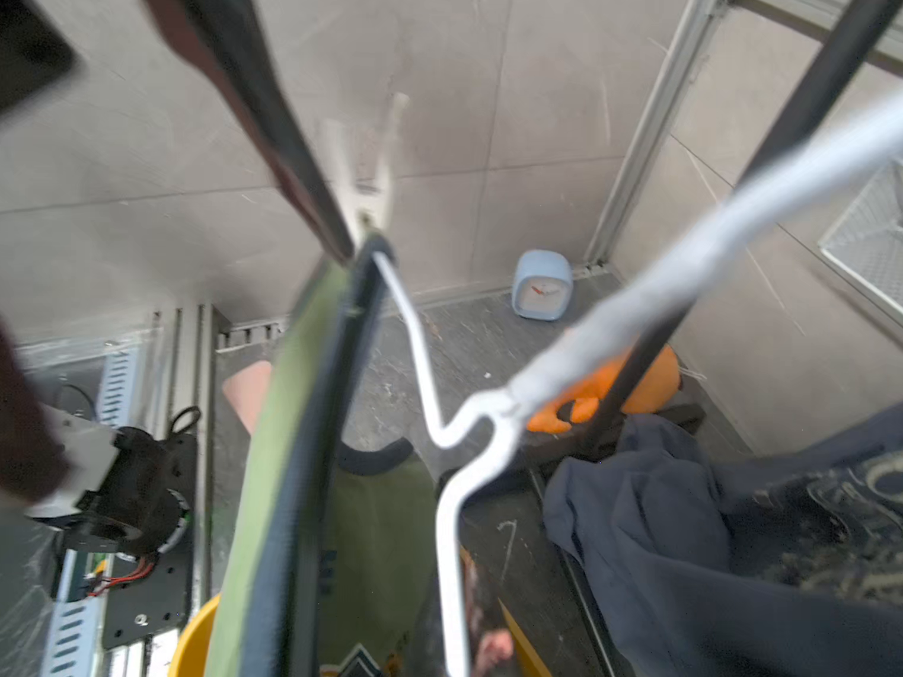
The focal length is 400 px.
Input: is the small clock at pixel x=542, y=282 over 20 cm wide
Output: no
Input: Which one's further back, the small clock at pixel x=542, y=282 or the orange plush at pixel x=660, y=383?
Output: small clock
